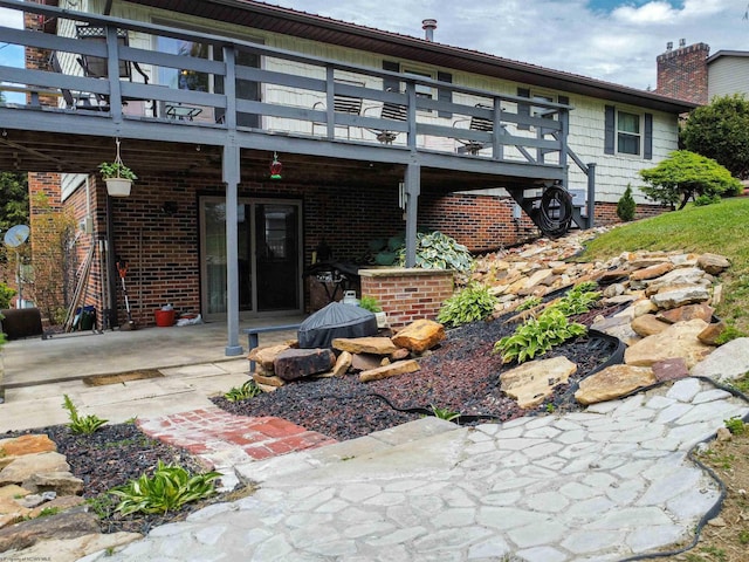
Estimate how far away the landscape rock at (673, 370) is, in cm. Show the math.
Edge pixels: (653, 374), (688, 366)
True size ≈ 22.6 cm
Size in the image = √((688 − 653)² + (374 − 366)²) = 36 px
Focal length ≈ 570 px
Distance = focal length × true size / size in the image = 570 × 22.6 / 36 = 357.8 cm
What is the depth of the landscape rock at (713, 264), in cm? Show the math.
Edge pixels: (697, 259), (730, 267)
True size ≈ 31.0 cm
Size in the image = √((730 − 697)² + (267 − 259)²) = 34 px
Distance = focal length × true size / size in the image = 570 × 31.0 / 34 = 519.7 cm
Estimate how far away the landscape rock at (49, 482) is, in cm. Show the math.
Edge pixels: (21, 484), (83, 484)
True size ≈ 33.0 cm
Size in the image = 83 − 21 = 62 px
Distance = focal length × true size / size in the image = 570 × 33.0 / 62 = 303.4 cm
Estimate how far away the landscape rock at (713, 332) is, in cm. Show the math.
Edge pixels: (698, 339), (724, 324)
True size ≈ 20.7 cm
Size in the image = √((724 − 698)² + (339 − 324)²) = 30 px
Distance = focal length × true size / size in the image = 570 × 20.7 / 30 = 393.3 cm
